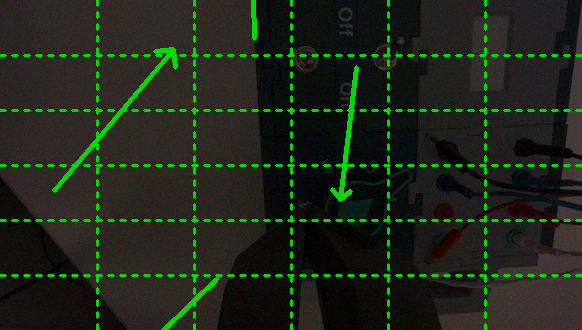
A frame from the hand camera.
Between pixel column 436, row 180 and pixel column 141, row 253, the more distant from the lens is pixel column 141, row 253.
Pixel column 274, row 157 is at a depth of 20.3 cm.
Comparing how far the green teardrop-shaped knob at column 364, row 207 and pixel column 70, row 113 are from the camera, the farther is pixel column 70, row 113.
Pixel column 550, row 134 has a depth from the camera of 20.7 cm.
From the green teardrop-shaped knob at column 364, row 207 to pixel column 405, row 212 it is 4.5 cm.
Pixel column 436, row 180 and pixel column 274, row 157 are 11.8 cm apart.
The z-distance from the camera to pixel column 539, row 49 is 19.7 cm.
